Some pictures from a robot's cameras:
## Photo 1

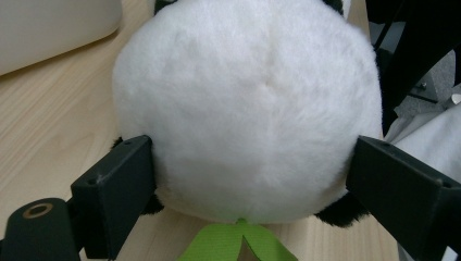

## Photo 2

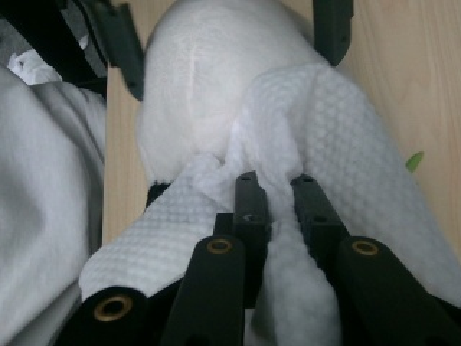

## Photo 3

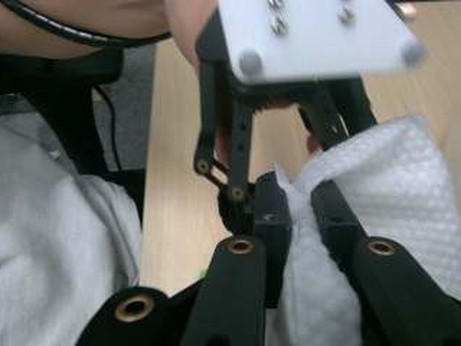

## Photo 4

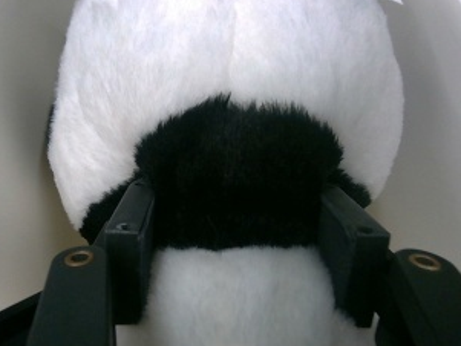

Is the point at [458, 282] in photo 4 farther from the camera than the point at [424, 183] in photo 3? no
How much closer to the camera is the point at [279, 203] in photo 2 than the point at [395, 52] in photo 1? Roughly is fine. 34cm
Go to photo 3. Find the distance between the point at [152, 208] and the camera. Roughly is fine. roughly 36cm
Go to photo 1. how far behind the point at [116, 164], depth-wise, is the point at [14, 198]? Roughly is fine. roughly 8cm
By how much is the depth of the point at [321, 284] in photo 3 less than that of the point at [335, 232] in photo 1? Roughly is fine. 10cm
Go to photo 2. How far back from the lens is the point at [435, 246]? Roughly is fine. roughly 9cm
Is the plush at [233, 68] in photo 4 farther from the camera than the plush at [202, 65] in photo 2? no
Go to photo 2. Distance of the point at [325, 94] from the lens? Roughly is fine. roughly 13cm
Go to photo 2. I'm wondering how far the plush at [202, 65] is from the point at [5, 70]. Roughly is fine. roughly 31cm
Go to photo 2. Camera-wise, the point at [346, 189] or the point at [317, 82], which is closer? the point at [346, 189]
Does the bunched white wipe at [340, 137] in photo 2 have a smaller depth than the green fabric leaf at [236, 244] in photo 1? no
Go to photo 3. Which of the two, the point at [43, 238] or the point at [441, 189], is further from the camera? the point at [43, 238]
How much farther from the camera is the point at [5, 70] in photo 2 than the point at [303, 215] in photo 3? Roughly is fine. 25cm
